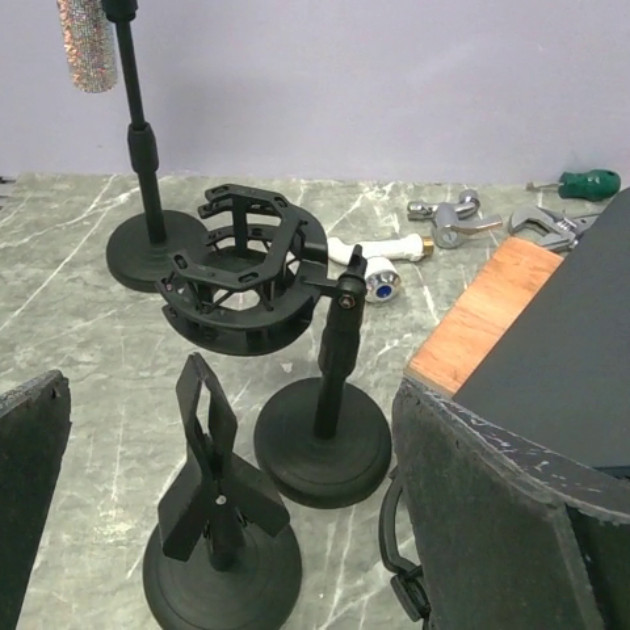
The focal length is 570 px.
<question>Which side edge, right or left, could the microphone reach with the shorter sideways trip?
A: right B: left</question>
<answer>B: left</answer>
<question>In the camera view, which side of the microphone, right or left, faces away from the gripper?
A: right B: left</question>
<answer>B: left</answer>
